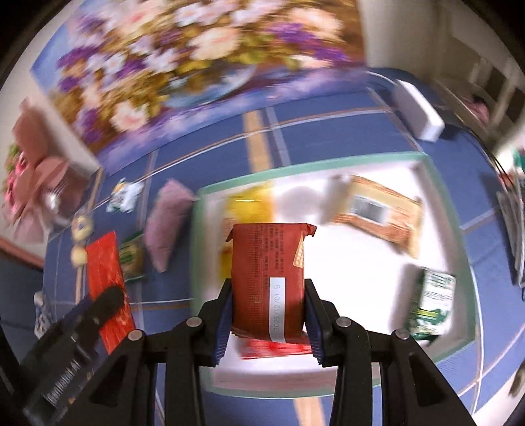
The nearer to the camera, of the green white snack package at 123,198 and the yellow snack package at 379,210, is the yellow snack package.
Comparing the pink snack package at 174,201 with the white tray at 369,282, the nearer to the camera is the white tray.
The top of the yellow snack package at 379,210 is 4 centimeters above the table.
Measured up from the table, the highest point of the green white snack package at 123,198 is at 3 centimeters.
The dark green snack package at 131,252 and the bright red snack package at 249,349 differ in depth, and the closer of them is the bright red snack package.
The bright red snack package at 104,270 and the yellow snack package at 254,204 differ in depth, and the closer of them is the bright red snack package.
